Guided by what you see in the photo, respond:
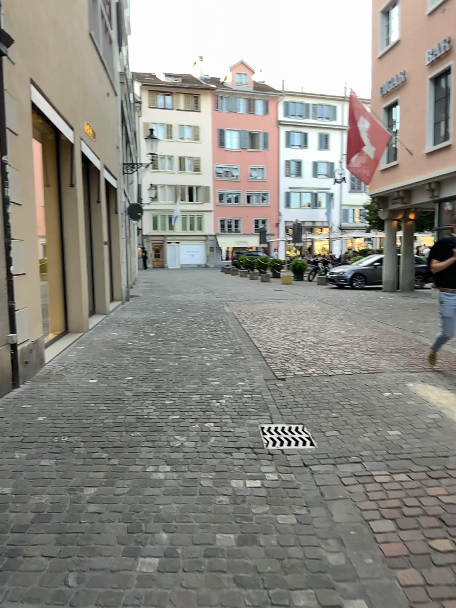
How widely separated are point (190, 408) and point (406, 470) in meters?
1.91

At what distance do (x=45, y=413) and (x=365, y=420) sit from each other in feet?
8.64

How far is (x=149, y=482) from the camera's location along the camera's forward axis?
9.75 feet

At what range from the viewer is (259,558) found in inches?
88.8

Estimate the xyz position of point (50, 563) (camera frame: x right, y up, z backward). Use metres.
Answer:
(-0.77, -1.15, -2.19)

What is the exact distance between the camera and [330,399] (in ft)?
15.3

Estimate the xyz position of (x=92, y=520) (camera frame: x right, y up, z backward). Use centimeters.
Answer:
(-67, -111, -253)

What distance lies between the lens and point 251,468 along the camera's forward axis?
323 cm

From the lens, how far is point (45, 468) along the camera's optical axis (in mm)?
3145

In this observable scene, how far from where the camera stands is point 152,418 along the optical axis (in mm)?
4113

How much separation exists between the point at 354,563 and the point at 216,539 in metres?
0.63

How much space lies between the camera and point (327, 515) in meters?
2.64

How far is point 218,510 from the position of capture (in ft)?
8.74

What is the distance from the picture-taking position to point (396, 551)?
2295 millimetres

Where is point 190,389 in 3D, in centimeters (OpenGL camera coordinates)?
(-36, -90, -496)
